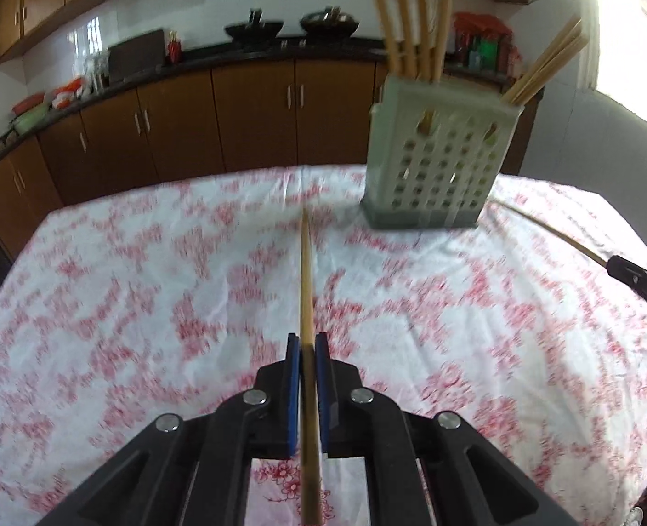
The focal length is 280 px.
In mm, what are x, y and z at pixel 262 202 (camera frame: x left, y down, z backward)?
(66, -65, -297)

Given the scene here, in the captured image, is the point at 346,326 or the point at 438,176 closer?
the point at 346,326

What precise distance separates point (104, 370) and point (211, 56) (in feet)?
5.512

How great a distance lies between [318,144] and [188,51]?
1088mm

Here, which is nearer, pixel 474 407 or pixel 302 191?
pixel 474 407

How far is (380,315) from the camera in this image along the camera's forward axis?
0.198 metres

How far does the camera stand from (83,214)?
0.291m

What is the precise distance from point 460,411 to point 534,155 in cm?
205.6

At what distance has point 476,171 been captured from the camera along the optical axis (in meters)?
0.232

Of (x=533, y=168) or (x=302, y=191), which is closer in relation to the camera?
(x=302, y=191)

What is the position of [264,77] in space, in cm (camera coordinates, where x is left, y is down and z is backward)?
(25.4, -85.1, -107.4)

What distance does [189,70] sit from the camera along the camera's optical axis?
0.960 metres

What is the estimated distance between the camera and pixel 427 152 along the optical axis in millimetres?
213

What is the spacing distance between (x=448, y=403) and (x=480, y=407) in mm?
25

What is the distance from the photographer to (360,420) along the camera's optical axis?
0.240ft

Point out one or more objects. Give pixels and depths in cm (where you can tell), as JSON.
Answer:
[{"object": "red-flowered cloth", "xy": [124, 294], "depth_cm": 19.8}, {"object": "wooden chopstick", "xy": [305, 285]}]

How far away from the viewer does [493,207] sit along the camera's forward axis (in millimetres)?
324

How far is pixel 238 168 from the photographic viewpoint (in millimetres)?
1377
